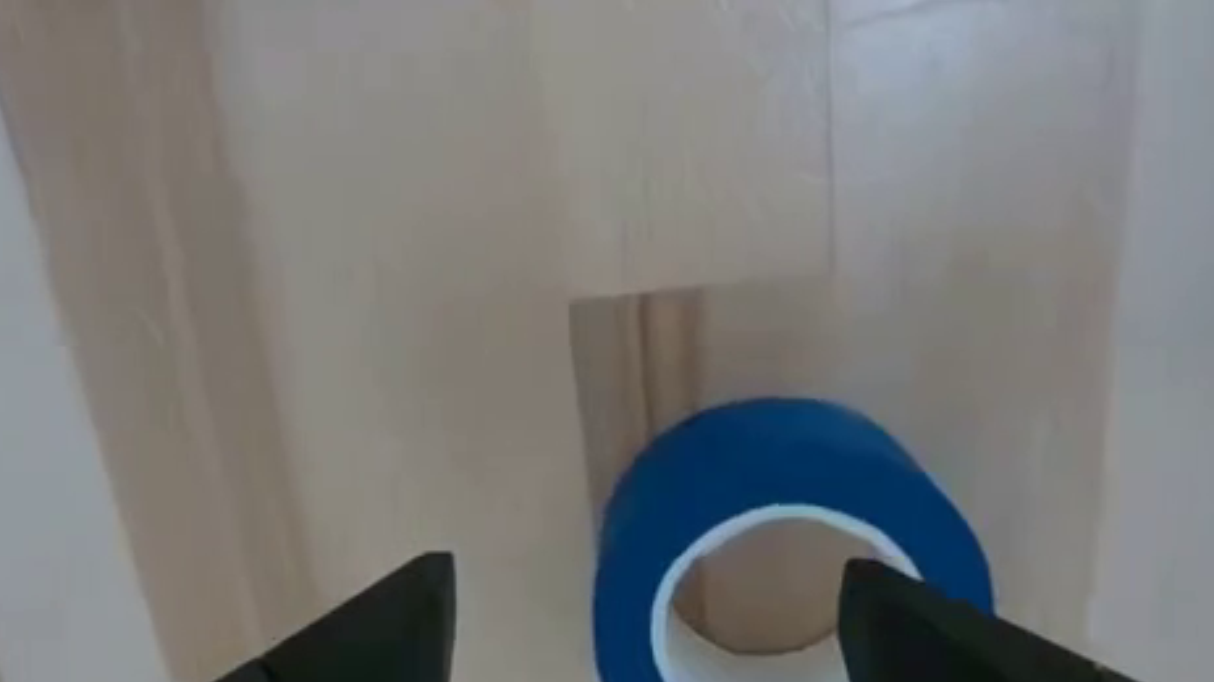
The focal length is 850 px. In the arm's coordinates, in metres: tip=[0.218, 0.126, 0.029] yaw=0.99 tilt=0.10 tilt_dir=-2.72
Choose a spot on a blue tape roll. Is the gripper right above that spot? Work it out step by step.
Blue tape roll: pixel (774, 457)
Spot straight below the gripper: (651, 533)
Gap right in the image ≈ 0.018 m
Gap up in the image ≈ 0.012 m
Image right, in the arm's axes = (cos(yaw), sin(yaw)) = (cos(0.99), sin(0.99)) = (0.549, 0.836)
Image up, in the arm's axes = (-sin(yaw), cos(yaw)) = (-0.836, 0.549)
Move = gap right × image right + gap up × image up = 0.018 × (0.549, 0.836) + 0.012 × (-0.836, 0.549) = (0.000, 0.022) m
New position = tip + move = (0.218, 0.126) + (0.000, 0.022) = (0.218, 0.148) m
Distance to move = √(0.000² + 0.022²) = 0.022 m
Lined up (within 0.02 m)? 0.022 ≥ 0.02, so no
